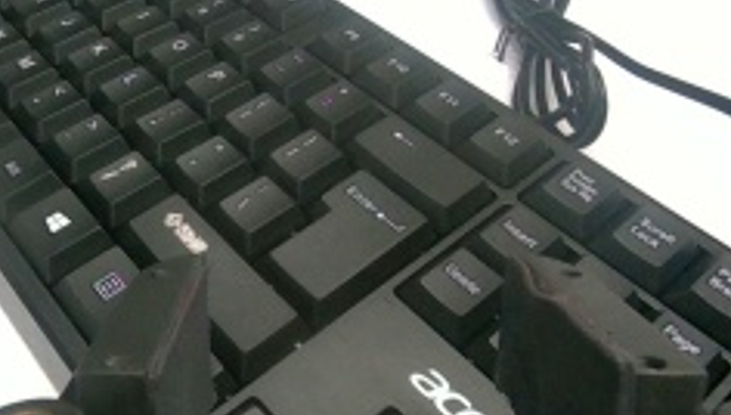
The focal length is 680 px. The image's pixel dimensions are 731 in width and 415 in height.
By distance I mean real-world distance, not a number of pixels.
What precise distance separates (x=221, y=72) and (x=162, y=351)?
0.418 feet

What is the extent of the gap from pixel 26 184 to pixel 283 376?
3.20 inches

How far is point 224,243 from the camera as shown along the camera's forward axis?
0.485 ft

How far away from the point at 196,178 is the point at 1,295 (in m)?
0.056

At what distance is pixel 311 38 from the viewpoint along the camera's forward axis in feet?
0.671

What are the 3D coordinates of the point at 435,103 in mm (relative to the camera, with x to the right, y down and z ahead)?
(17, -27, 181)

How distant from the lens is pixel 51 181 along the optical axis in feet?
0.522

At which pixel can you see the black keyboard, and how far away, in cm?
(292, 190), 16.2 cm

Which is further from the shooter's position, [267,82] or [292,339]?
[267,82]

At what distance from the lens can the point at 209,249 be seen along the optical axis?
14.6cm

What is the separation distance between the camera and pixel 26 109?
175mm

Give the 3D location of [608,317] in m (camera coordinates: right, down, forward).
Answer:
(0.028, 0.013, 0.082)

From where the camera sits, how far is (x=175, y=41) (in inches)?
7.67

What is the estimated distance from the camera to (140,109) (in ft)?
0.584

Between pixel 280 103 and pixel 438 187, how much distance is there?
52mm

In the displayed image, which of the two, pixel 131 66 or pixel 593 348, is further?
pixel 131 66

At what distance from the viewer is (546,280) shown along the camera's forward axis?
91 mm

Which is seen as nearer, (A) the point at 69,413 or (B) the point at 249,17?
(A) the point at 69,413
